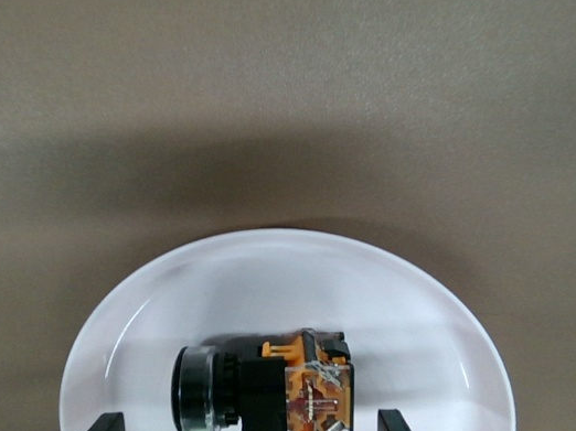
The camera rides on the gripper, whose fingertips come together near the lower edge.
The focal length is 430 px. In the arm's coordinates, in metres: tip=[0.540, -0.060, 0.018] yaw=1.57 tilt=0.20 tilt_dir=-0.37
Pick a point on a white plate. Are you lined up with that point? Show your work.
White plate: at (427, 363)
Going straight down, the gripper lands at: (251, 418)
Gap right in the image: about 0.070 m
Gap up in the image: about 0.014 m
Image right, in the arm's axes = (cos(yaw), sin(yaw)) = (cos(1.57), sin(1.57)) = (0.001, 1.000)
Image up, in the arm's axes = (-sin(yaw), cos(yaw)) = (-1.000, 0.001)
Move = gap right * image right + gap up * image up = 0.070 * (0.001, 1.000) + 0.014 * (-1.000, 0.001) = (-0.014, 0.070) m
New position = tip + move = (0.540, -0.060) + (-0.014, 0.070) = (0.526, 0.010) m
Distance to move = sqrt((-0.014)^2 + 0.070^2) = 0.071 m
Lined up (within 0.02 m)? 0.071 >= 0.02, so no
